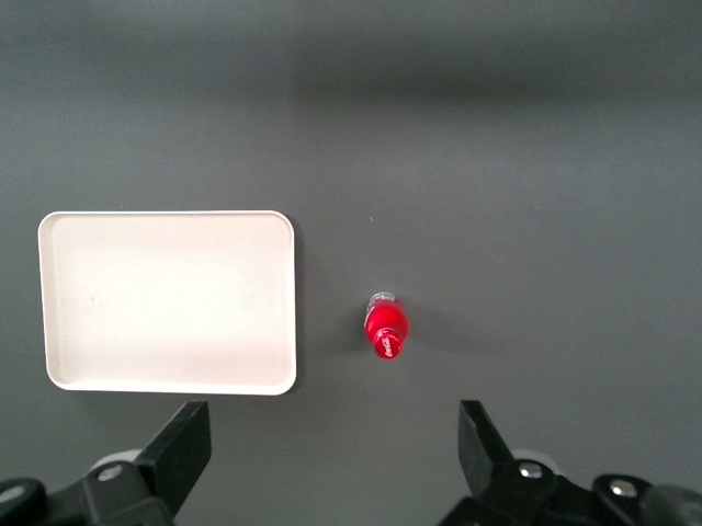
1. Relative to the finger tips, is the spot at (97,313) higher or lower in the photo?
Higher
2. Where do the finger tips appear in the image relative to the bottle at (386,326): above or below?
Below
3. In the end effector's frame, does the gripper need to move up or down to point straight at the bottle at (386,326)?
Down
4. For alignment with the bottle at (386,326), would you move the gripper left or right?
Right!
